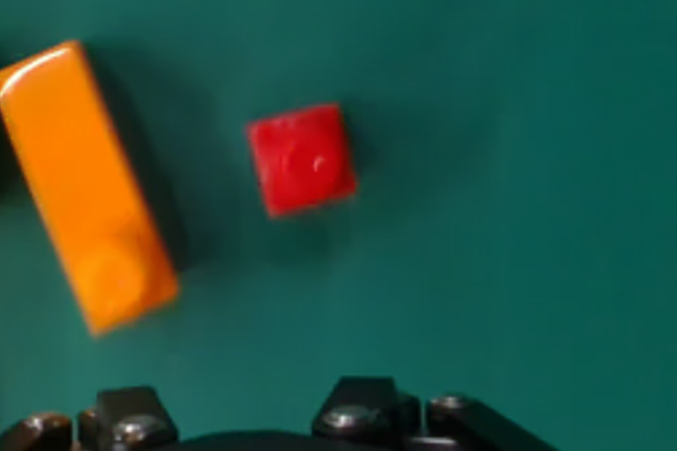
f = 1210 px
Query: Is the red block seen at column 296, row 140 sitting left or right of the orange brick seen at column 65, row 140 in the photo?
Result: Right.
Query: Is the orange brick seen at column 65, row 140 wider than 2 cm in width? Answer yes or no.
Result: Yes.
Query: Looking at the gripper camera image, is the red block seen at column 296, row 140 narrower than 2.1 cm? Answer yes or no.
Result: No.
